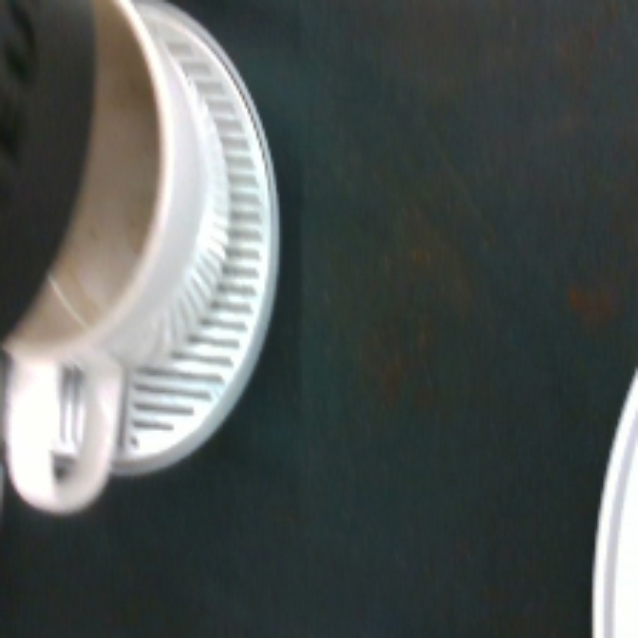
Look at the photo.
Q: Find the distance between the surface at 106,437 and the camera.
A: approximately 12.0 inches
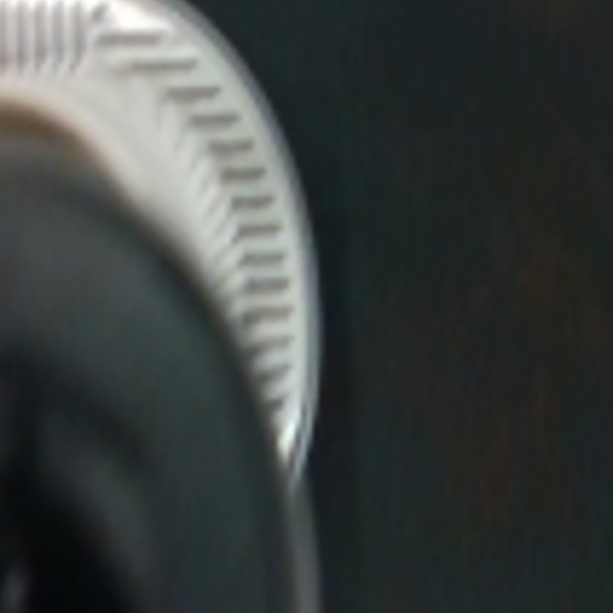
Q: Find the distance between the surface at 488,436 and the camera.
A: approximately 18.3 inches
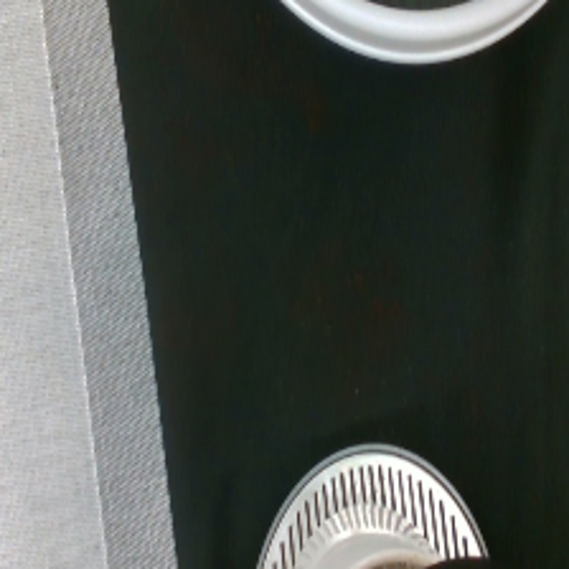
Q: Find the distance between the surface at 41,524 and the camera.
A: approximately 15.3 inches
